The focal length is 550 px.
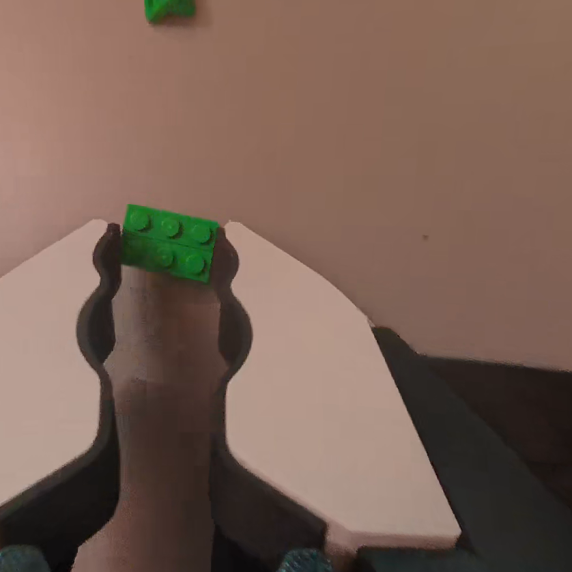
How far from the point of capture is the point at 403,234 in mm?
162

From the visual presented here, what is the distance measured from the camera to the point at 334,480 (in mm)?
72

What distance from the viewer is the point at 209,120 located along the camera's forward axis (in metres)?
0.157

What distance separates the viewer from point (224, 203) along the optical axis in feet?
0.514

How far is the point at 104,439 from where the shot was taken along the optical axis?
0.070 m

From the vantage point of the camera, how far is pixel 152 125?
0.155 metres

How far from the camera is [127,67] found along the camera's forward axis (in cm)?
15.4

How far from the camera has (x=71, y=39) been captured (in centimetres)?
15.2

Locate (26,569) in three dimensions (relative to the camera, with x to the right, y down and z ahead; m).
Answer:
(-0.028, 0.030, 0.054)

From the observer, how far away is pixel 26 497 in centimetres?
6.1

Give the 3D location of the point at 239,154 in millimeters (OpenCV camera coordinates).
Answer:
(-16, -38, 157)
